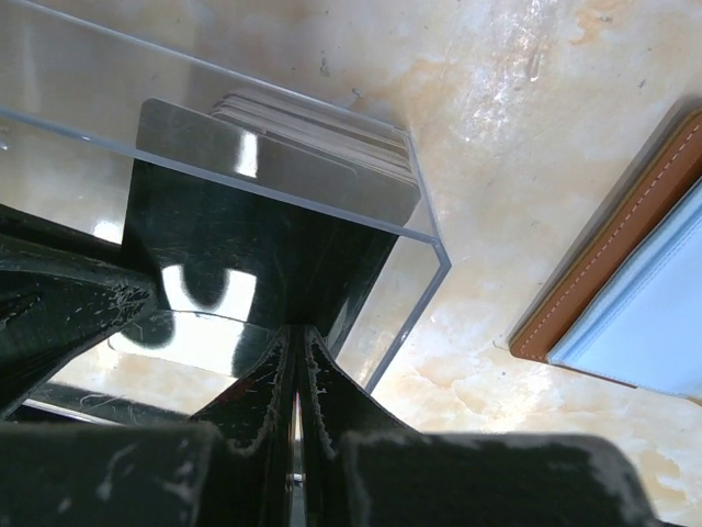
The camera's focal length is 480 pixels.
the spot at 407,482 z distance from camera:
31 millimeters
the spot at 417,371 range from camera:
206 millimeters
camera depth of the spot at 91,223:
166 millimeters
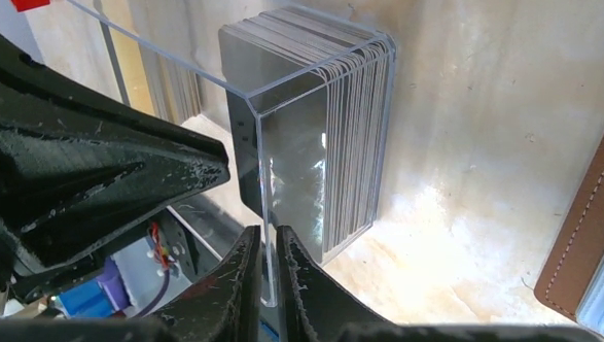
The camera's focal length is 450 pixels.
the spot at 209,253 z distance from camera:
394 millimeters
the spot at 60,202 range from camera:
156 millimeters
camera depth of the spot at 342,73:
139 millimeters
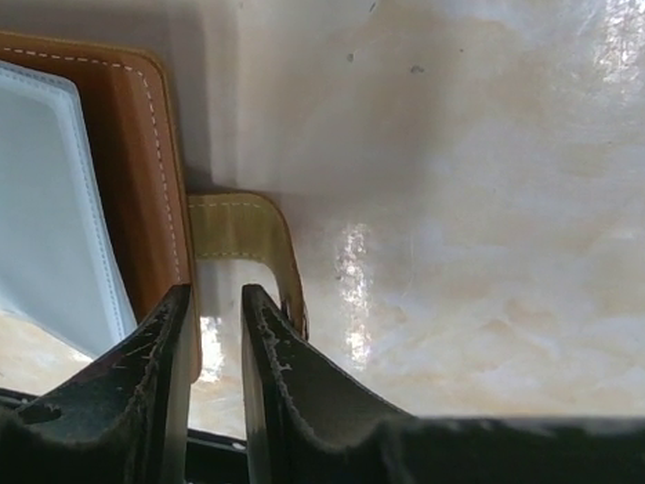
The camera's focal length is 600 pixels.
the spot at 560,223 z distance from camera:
133 millimeters
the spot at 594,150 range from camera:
121 millimeters
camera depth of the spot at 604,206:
128 millimeters
